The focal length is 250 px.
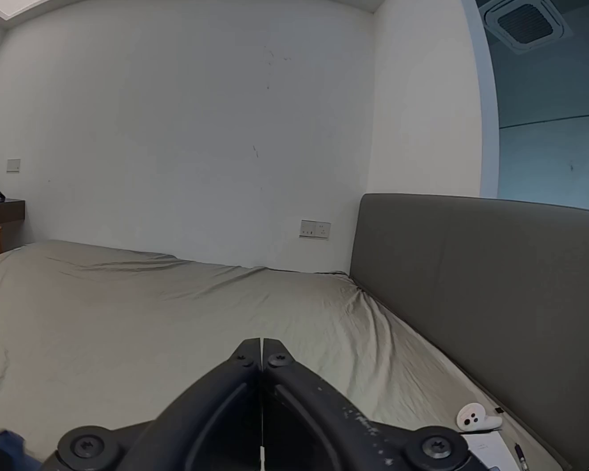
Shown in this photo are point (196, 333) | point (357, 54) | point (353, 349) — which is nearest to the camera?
point (196, 333)

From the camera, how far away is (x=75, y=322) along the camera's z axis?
514 millimetres

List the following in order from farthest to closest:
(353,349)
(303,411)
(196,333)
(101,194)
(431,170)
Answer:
(101,194), (431,170), (353,349), (196,333), (303,411)

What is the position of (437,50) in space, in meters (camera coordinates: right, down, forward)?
(0.658, -0.797, 0.802)

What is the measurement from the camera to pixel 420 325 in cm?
81.1

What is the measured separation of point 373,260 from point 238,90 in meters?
1.178

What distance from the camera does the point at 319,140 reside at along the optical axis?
4.554ft

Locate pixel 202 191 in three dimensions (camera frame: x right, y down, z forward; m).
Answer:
(-0.506, -0.241, 1.309)

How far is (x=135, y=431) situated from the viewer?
4.8 centimetres

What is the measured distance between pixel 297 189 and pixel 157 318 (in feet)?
3.269

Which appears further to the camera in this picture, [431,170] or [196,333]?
[431,170]

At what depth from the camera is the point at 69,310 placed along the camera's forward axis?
0.557m

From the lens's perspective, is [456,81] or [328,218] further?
[328,218]

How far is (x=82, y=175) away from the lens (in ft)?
3.721

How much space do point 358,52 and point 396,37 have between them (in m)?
0.307

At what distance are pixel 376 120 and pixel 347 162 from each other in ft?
1.087

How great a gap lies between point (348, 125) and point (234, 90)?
0.699 m

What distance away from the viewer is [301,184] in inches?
55.47

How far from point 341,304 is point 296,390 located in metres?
1.041

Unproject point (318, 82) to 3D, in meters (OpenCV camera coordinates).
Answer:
(0.163, -0.913, 1.331)

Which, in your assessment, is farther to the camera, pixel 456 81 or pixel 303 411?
pixel 456 81

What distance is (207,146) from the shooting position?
4.180 feet

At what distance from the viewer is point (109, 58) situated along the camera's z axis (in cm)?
103.3
